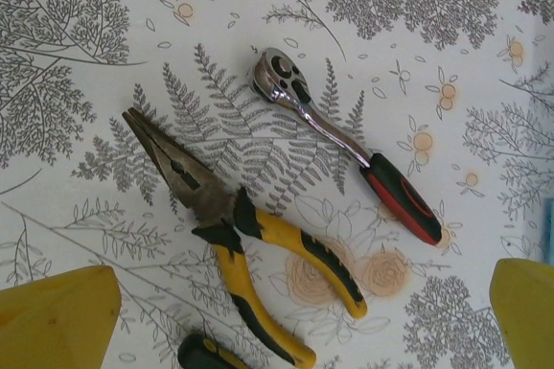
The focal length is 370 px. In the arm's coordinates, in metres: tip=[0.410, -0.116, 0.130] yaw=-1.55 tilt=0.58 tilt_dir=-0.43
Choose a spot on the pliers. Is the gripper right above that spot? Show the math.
Pliers: pixel (220, 208)
Spot straight below the gripper: (250, 225)
Error right in the picture ≈ -0.014 m
Error up in the picture ≈ 0.009 m
Picture right, in the arm's axes = (cos(yaw), sin(yaw)) = (cos(-1.55), sin(-1.55)) = (0.021, -1.000)
Picture up, in the arm's axes = (-sin(yaw), cos(yaw)) = (1.000, 0.021)
Move = error right × picture right + error up × picture up = -0.014 × (0.021, -1.000) + 0.009 × (1.000, 0.021) = (0.009, 0.014) m
New position = tip + move = (0.410, -0.116) + (0.009, 0.014) = (0.419, -0.102) m
Length of the move = √(0.009² + 0.014²) = 0.017 m
Lined up (within 0.02 m)? 0.017 < 0.02, so yes
